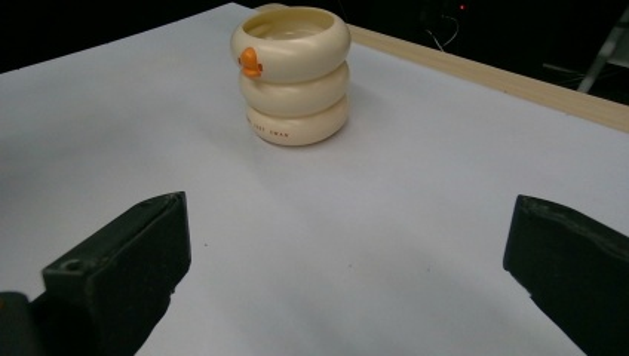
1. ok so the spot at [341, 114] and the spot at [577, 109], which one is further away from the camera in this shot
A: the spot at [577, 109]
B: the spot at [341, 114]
A
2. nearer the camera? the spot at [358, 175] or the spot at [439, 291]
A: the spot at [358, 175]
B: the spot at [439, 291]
B
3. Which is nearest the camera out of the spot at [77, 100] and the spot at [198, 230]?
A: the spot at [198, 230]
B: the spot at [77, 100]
A
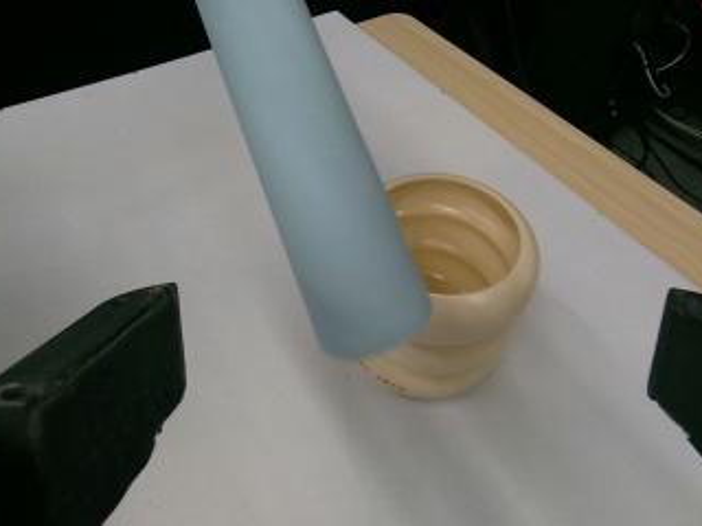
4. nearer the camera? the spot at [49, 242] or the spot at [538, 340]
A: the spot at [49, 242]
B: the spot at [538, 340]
B
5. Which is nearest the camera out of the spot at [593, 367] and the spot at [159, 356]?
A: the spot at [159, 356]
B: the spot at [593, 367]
A
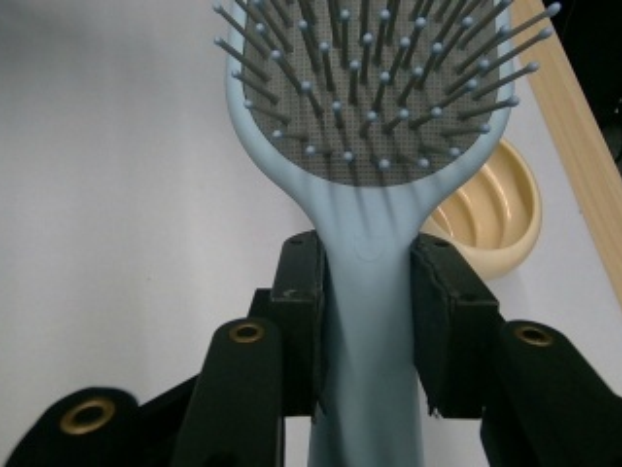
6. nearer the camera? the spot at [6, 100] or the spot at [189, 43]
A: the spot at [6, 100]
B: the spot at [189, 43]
A
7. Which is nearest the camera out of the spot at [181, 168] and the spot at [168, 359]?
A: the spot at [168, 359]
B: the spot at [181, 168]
A
